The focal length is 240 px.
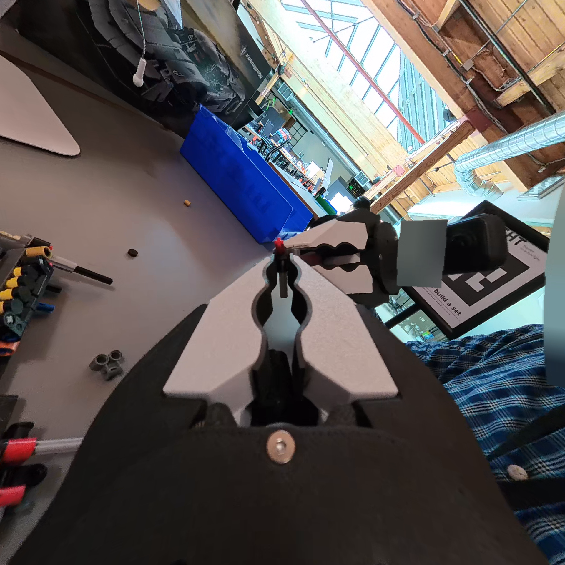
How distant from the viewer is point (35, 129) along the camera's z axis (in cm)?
23.5

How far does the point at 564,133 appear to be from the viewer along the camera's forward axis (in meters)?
2.003

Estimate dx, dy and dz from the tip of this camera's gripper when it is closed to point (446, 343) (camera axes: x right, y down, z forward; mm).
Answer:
(270, 116, 238)

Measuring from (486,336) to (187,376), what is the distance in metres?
0.441

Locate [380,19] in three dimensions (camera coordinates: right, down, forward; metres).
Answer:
(1.363, -3.652, 3.292)

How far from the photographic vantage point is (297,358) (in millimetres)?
73

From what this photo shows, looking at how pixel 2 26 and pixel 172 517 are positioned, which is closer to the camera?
pixel 172 517

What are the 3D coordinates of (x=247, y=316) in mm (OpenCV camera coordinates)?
(-13, 13, 88)

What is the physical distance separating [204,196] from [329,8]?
6.781 m

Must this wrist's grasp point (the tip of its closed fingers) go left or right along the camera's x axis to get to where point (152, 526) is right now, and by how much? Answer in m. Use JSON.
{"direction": "left", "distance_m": 0.022}

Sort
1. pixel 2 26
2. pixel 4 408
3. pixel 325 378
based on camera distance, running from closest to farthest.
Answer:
1. pixel 325 378
2. pixel 4 408
3. pixel 2 26

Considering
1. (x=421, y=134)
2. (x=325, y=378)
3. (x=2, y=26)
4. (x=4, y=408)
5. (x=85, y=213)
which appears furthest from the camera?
(x=421, y=134)

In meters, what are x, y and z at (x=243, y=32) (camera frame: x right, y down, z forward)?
(-0.080, -0.518, 0.491)

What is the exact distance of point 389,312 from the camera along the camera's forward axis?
2946mm

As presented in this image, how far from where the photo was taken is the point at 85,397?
133mm

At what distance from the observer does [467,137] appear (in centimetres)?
364.2

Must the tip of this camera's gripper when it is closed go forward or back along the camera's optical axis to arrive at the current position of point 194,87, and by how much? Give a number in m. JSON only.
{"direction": "forward", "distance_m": 0.367}

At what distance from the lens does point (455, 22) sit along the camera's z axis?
299.8 cm

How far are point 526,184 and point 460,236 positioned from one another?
456.6cm

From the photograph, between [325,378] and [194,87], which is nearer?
[325,378]

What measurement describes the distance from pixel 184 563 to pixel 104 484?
0.92 inches

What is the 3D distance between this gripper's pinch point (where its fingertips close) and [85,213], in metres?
0.199

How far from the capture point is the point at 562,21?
7.355ft

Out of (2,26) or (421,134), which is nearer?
(2,26)

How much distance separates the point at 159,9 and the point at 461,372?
73.9 centimetres

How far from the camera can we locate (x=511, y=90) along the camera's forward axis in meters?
2.783

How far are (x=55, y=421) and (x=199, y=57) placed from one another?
64.1 cm
